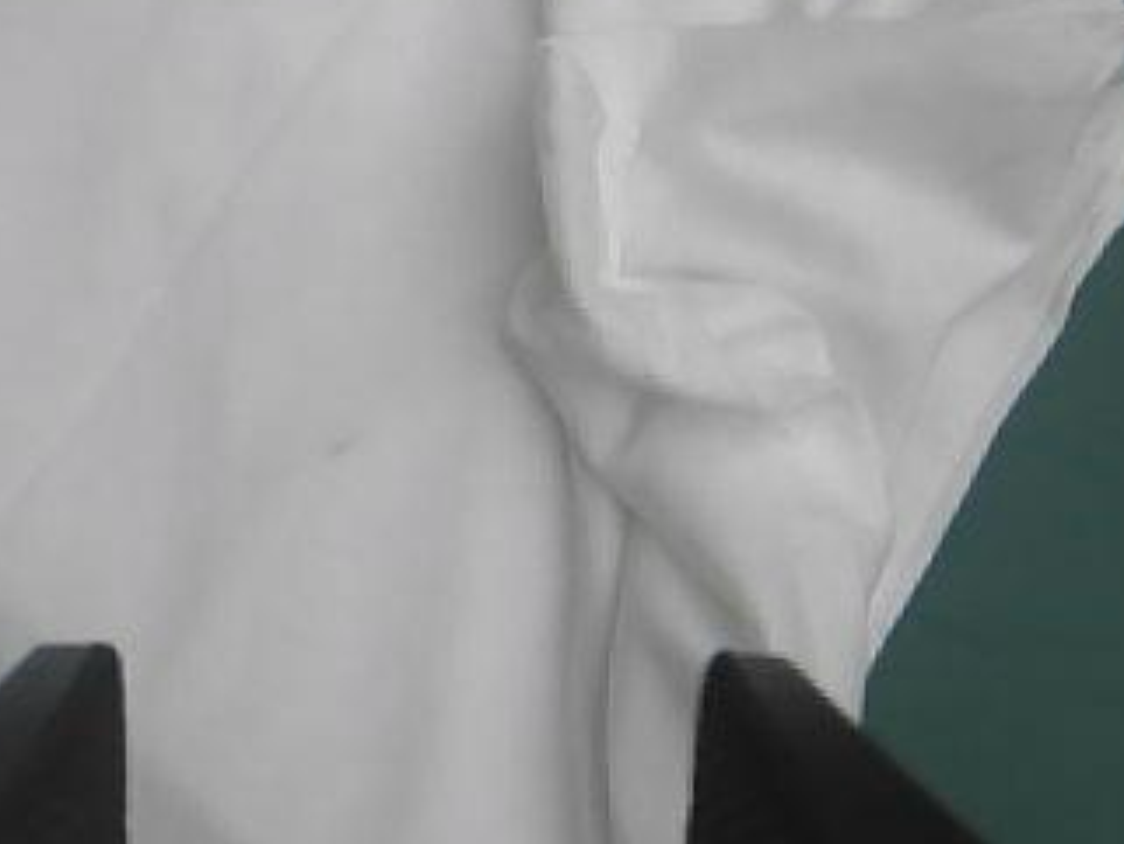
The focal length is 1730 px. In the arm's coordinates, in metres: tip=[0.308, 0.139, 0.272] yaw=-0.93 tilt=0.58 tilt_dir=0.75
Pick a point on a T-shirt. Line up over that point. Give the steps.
T-shirt: pixel (372, 145)
Going straight down, the gripper lands at: (457, 726)
Gap right in the image ≈ -0.017 m
Gap up in the image ≈ 0.105 m
Image right, in the arm's axes = (cos(yaw), sin(yaw)) = (cos(-0.93), sin(-0.93)) = (0.598, -0.802)
Image up, in the arm's axes = (-sin(yaw), cos(yaw)) = (0.802, 0.598)
Move = gap right × image right + gap up × image up = -0.017 × (0.598, -0.802) + 0.105 × (0.802, 0.598) = (0.074, 0.076) m
New position = tip + move = (0.308, 0.139) + (0.074, 0.076) = (0.382, 0.215) m
Distance to move = √(0.074² + 0.076²) = 0.106 m
Already lined up (within 0.02 m)? 0.106 ≥ 0.02, so no
